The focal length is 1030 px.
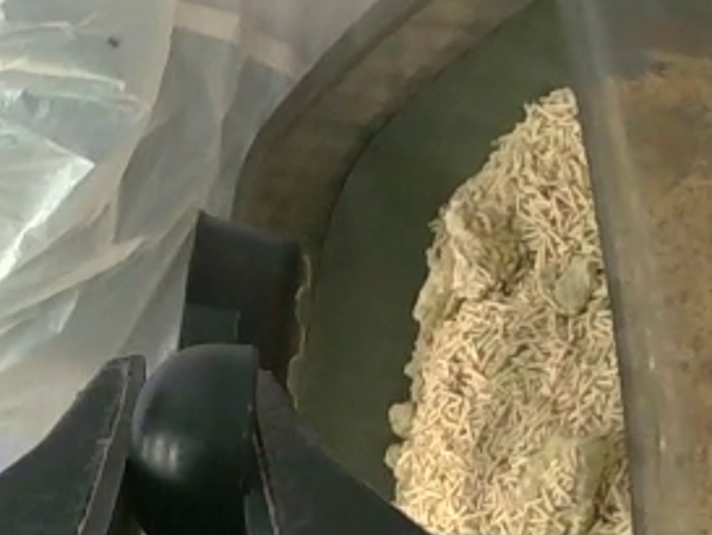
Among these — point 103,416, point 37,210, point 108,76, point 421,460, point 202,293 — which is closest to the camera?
point 103,416

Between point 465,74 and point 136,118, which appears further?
point 465,74

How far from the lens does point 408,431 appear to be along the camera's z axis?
0.41 meters

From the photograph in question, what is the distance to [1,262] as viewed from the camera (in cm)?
36.2

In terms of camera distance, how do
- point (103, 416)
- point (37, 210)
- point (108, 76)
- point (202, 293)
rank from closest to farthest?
point (103, 416), point (202, 293), point (108, 76), point (37, 210)

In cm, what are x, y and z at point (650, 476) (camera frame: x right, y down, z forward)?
(5.6, 4.0, 20.8)

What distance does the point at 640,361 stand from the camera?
215 mm

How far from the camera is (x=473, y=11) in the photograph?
1.094ft

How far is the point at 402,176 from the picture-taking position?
0.45 metres

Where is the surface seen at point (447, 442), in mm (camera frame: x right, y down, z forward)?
(32, 64, 384)

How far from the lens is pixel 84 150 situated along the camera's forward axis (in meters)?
0.32

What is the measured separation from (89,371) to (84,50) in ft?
0.51

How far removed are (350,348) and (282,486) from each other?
342mm

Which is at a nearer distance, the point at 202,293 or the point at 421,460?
the point at 202,293

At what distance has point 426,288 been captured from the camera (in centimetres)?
40.4

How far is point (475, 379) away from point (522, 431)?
0.097 ft

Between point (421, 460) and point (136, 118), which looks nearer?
point (136, 118)

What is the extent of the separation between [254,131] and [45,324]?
11.4cm

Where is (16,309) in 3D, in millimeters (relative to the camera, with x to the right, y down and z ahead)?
(-130, 16, 381)

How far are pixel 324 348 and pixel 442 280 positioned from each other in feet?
0.21

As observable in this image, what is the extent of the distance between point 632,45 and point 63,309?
0.790ft

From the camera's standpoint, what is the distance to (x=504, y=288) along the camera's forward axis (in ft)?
1.27

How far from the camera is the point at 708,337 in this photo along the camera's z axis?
21.2 centimetres
